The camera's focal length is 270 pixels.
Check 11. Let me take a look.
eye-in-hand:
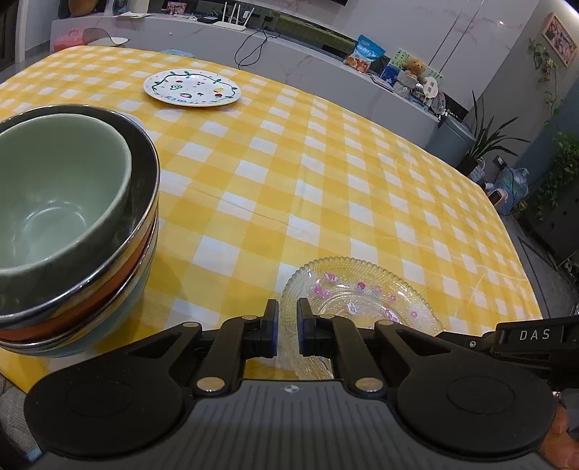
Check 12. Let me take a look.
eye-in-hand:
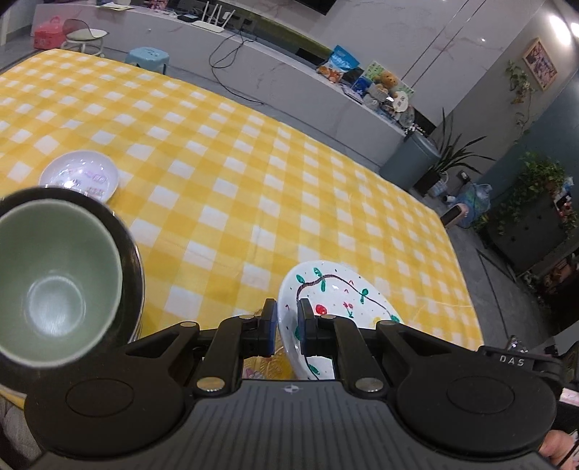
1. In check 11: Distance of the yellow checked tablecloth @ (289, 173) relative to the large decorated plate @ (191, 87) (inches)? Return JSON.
{"estimate_in": 8.4}
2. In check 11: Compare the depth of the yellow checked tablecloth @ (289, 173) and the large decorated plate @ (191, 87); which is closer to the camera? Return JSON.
{"estimate": "yellow checked tablecloth"}
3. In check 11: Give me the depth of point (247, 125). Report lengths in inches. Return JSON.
{"estimate_in": 12.6}
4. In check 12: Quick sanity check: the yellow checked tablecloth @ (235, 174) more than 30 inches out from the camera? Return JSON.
{"estimate": false}
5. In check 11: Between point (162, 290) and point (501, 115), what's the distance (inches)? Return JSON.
{"estimate_in": 92.4}
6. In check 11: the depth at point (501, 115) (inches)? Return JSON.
{"estimate_in": 56.3}
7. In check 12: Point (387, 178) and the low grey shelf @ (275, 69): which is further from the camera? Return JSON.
{"estimate": "point (387, 178)"}
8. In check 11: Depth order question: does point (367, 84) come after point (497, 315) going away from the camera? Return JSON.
{"estimate": true}
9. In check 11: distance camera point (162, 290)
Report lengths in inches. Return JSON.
{"estimate_in": 6.4}
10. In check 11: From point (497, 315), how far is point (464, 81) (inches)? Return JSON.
{"estimate_in": 75.3}
